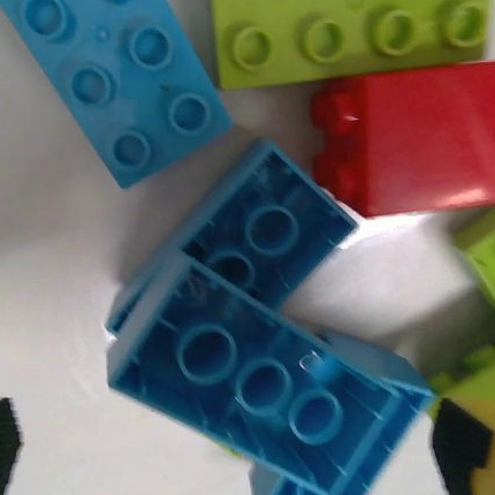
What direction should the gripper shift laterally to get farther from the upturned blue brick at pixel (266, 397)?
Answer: left
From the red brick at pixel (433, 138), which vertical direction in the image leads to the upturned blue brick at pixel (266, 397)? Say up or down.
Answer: down
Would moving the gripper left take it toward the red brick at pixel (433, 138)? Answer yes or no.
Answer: no
